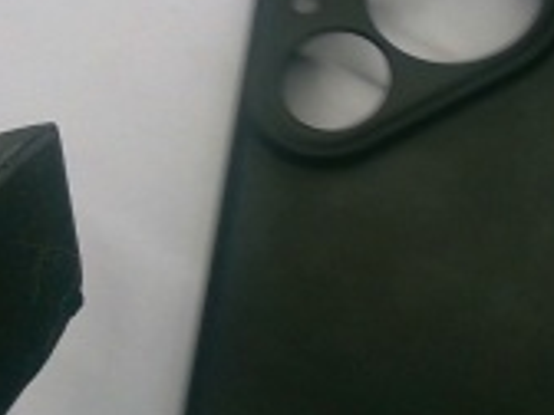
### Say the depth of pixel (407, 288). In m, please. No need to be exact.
roughly 0.10 metres

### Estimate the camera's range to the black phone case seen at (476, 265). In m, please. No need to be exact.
roughly 0.10 metres

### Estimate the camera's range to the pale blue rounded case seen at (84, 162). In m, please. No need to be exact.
The camera can't see the pale blue rounded case from here.

